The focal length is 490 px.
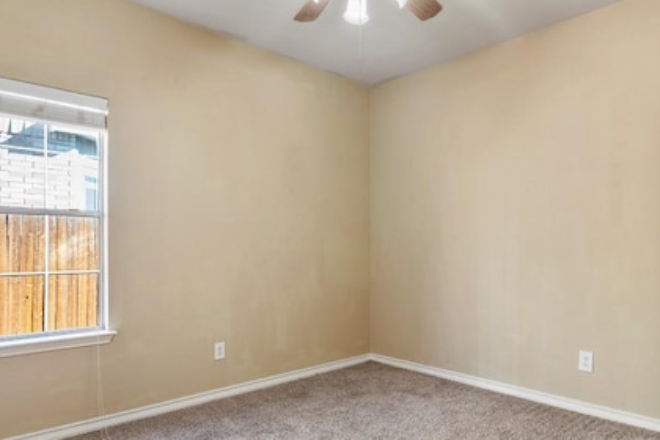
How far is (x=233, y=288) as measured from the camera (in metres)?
3.76

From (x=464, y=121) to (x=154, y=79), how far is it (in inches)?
91.3

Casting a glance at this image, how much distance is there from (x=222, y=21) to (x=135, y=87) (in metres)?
0.75

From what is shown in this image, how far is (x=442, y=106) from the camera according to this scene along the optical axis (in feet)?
13.5

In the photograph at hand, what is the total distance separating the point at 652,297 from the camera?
9.21 ft

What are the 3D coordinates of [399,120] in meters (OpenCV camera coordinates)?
(0.66, -0.91, 4.50)

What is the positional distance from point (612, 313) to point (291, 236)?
247 cm

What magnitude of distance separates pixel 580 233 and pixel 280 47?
8.66ft

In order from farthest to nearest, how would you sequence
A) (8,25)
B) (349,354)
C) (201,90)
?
1. (349,354)
2. (201,90)
3. (8,25)

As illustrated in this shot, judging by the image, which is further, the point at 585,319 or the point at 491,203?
the point at 491,203

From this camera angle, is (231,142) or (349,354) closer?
(231,142)

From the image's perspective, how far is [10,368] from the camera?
2.82 meters

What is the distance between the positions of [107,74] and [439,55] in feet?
7.96

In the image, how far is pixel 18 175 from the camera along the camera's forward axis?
116 inches

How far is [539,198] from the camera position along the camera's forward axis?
134 inches

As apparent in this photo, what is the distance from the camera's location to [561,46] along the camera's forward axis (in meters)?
3.31

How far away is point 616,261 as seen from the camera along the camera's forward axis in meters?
2.98

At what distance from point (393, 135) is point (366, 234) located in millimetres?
970

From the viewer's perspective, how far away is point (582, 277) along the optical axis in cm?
315

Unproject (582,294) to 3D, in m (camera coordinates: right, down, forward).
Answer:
(1.70, 0.50, 3.14)

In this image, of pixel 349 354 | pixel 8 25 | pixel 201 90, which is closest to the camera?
pixel 8 25

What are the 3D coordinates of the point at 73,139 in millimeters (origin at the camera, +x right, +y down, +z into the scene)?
(-1537, -483, 3139)

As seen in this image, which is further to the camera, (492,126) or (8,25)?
(492,126)
